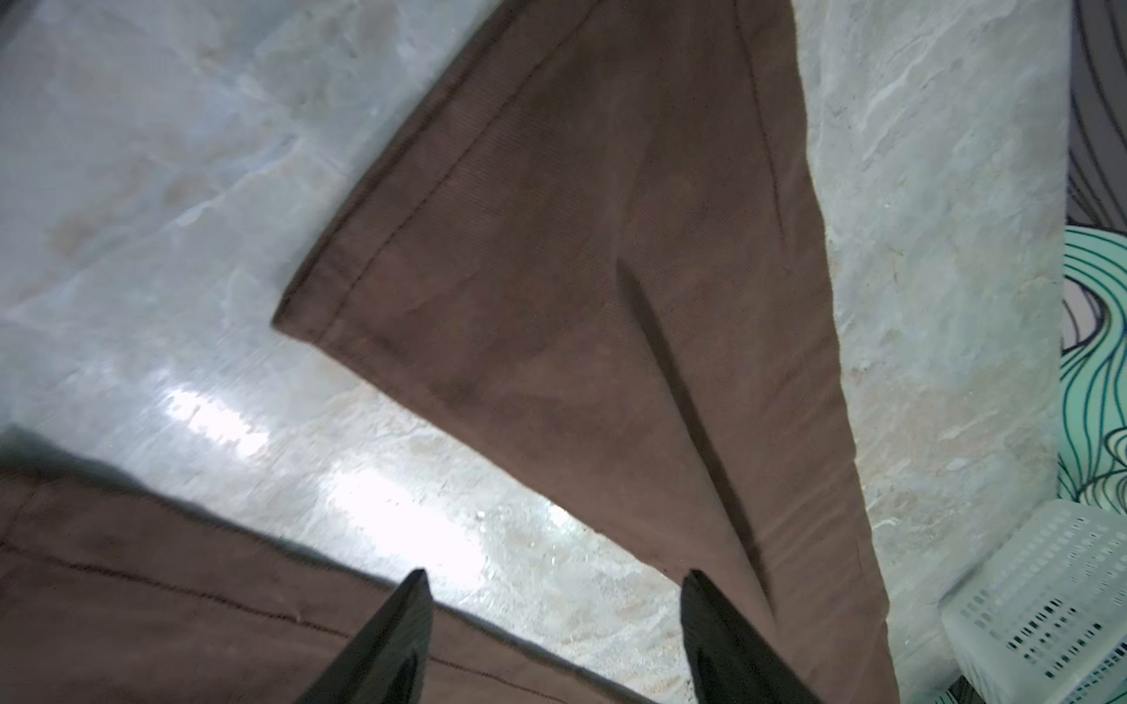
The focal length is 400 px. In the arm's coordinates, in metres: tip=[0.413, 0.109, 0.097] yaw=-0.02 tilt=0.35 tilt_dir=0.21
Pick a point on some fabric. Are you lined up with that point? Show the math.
Fabric: pixel (565, 272)
Where the gripper would land: (483, 411)
Offset right in the image: about 0.037 m
Offset up in the image: about 0.054 m
Image right, in the arm's axes = (cos(yaw), sin(yaw)) = (cos(-0.02), sin(-0.02)) = (1.000, -0.020)
Image up, in the arm's axes = (-sin(yaw), cos(yaw)) = (0.020, 1.000)
Move = offset right * image right + offset up * image up = 0.037 * (1.000, -0.020) + 0.054 * (0.020, 1.000) = (0.038, 0.053) m
Target = tip + move = (0.413, 0.109) + (0.038, 0.053) = (0.451, 0.162) m
Length of the move = sqrt(0.038^2 + 0.053^2) = 0.065 m
Lined up (within 0.02 m)? 0.065 >= 0.02, so no
